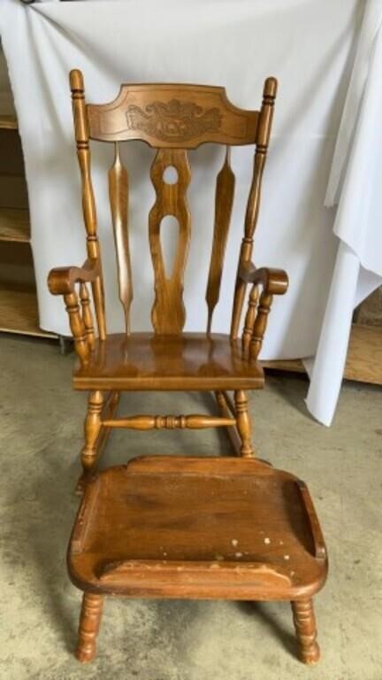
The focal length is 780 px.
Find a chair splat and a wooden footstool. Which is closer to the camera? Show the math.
Chair splat: at (121, 230), depth ≈ 210.6 cm
Wooden footstool: at (197, 539), depth ≈ 167.1 cm
Compare the depths: 167.1 < 210.6
Closer: wooden footstool
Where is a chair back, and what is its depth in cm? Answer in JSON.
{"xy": [171, 184], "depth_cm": 209.3}
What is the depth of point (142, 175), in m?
2.33
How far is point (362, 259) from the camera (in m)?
2.17
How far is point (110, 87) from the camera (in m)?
2.24
